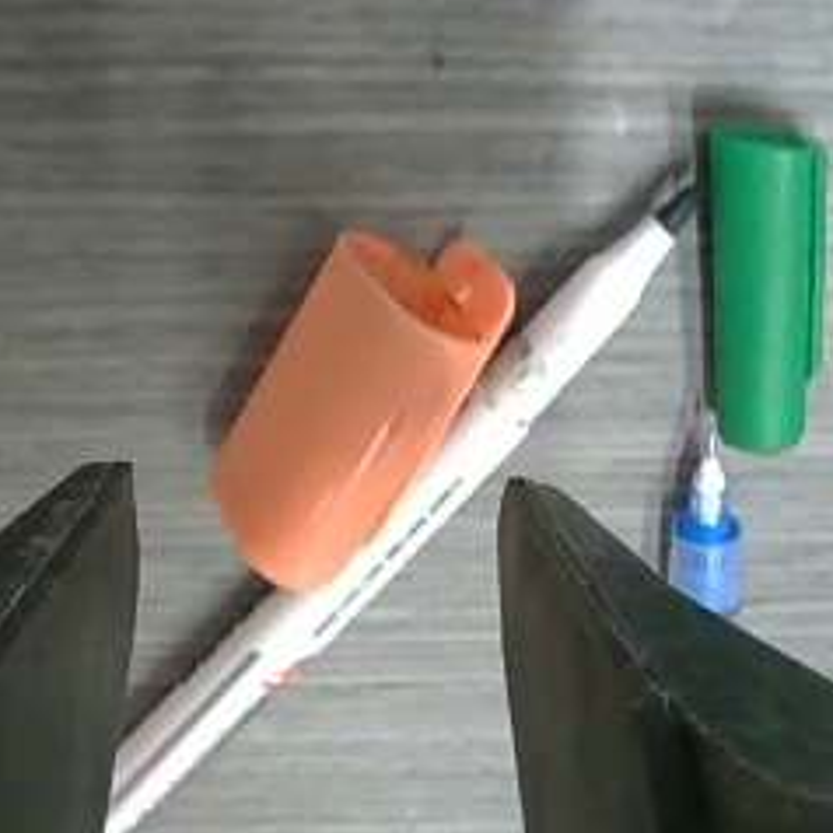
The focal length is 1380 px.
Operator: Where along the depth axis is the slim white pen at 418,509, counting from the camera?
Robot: 17.4 centimeters.
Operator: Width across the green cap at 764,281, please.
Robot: Around 1.5 centimeters across.
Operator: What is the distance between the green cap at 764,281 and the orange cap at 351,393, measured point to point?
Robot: Around 5.0 centimeters.
